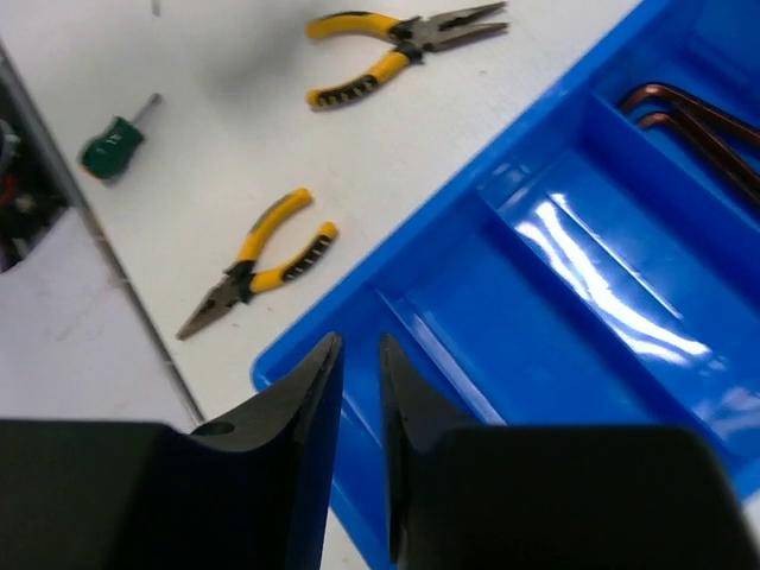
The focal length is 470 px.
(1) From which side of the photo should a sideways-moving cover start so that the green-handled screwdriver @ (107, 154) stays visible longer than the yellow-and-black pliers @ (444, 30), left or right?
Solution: right
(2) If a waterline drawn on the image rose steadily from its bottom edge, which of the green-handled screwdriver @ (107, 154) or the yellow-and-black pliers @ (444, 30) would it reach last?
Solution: the yellow-and-black pliers
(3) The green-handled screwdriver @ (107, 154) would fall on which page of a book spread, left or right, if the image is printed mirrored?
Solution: right
